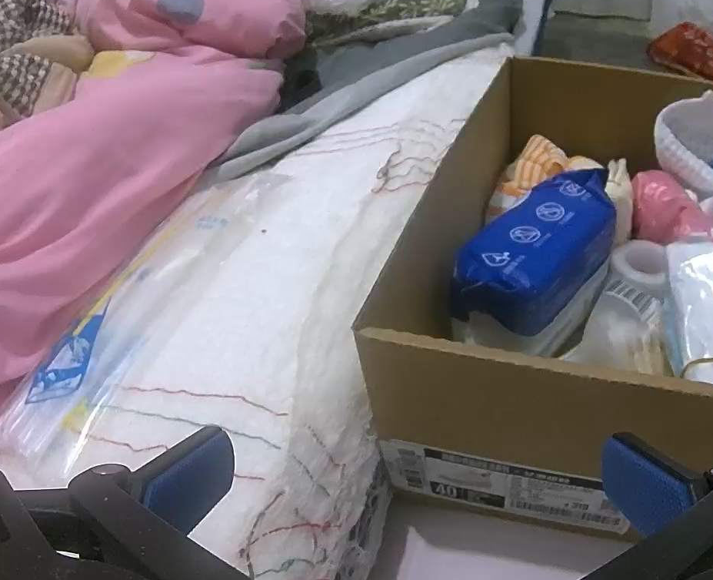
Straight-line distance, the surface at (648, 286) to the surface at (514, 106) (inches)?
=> Roughly 7.2 inches.
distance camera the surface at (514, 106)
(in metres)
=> Roughly 0.420 metres.
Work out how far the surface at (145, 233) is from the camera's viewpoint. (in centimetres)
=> Roughly 34.4 centimetres.
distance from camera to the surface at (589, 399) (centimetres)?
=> Roughly 17.5 centimetres.
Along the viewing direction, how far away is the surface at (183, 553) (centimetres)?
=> Roughly 7.1 centimetres.
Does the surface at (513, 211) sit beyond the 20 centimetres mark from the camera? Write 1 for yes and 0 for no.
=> 1
